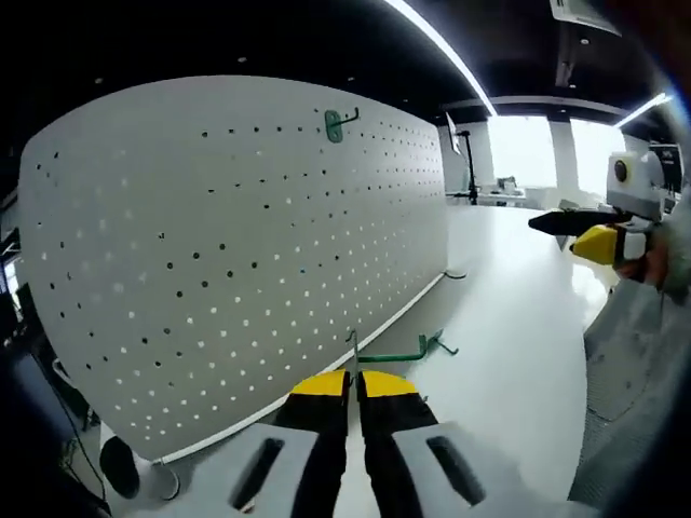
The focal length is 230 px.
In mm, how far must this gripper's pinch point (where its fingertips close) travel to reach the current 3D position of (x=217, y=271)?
133

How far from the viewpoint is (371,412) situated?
65 millimetres

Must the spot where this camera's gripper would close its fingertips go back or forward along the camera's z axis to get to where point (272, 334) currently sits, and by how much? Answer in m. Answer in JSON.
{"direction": "forward", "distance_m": 0.102}

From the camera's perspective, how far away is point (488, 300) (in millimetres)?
398

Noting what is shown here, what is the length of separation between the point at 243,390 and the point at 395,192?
34.9 centimetres

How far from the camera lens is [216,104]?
0.463ft

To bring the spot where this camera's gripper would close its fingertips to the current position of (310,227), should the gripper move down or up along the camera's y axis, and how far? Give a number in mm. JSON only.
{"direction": "up", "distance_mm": 90}

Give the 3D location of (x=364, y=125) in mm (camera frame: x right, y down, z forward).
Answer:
(20, -193, 278)

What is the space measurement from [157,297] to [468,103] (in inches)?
217.31

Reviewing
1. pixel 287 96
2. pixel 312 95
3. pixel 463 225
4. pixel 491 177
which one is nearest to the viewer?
pixel 287 96

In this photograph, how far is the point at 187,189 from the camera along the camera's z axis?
0.145m

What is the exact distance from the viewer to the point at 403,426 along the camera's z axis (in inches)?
2.21

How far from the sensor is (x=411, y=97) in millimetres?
3415

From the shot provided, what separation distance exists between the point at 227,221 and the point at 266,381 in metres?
0.178

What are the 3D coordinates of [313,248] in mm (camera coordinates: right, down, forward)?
(-40, -17, 251)

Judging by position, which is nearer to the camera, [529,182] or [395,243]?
[395,243]

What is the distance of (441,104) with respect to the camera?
146.70 inches

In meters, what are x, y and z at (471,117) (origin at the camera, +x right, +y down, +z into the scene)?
(2.879, -3.487, 4.032)

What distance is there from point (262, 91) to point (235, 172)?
0.093 metres

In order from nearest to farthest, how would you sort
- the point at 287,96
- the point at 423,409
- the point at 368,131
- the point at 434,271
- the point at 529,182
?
the point at 423,409
the point at 287,96
the point at 368,131
the point at 434,271
the point at 529,182

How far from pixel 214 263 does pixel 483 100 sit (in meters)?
4.869

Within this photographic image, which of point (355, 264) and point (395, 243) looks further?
point (395, 243)

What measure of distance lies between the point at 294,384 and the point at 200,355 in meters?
0.130

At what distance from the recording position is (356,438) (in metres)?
0.189

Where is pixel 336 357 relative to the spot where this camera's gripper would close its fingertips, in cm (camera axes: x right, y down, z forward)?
(-1.7, 8.2, 18.0)

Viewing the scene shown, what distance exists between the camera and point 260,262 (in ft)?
0.680

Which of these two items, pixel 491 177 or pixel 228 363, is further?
pixel 491 177
